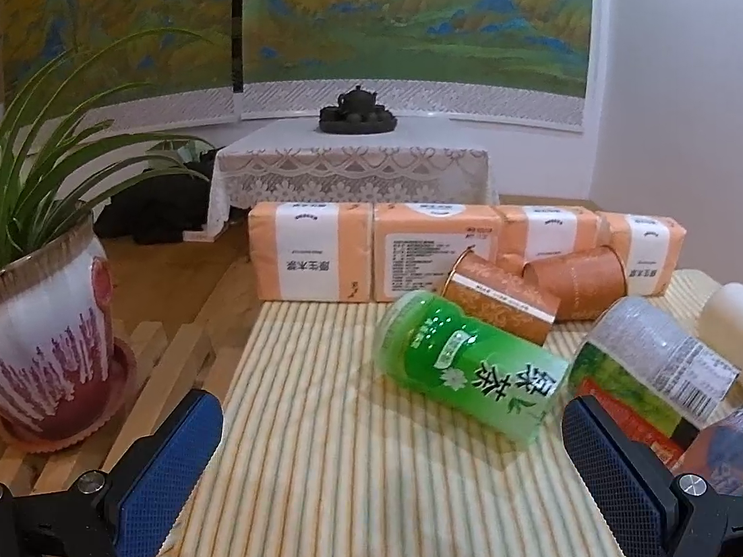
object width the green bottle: 2.2 inches
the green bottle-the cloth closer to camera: The cloth
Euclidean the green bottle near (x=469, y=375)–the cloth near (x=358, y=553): 4.7 inches
